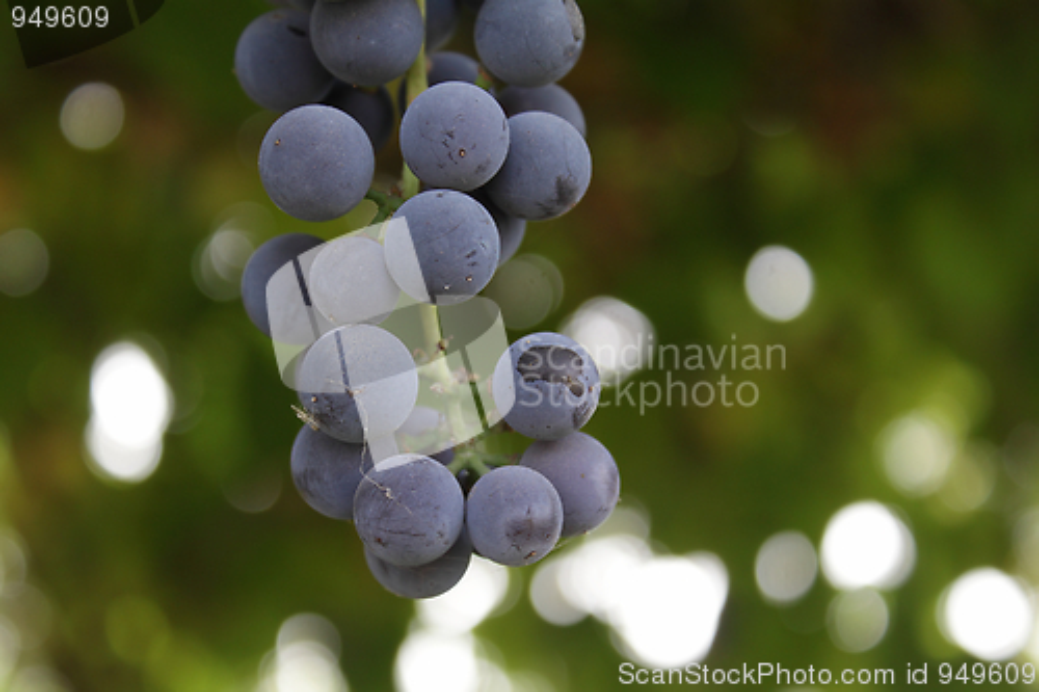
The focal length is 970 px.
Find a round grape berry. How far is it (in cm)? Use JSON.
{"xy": [316, 163], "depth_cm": 13.1}
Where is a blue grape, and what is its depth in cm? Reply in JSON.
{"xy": [358, 383], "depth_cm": 12.7}
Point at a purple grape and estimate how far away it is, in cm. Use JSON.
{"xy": [578, 478], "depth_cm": 14.0}
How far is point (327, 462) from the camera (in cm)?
14.1
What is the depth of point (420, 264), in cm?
13.0
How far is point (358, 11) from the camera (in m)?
0.140
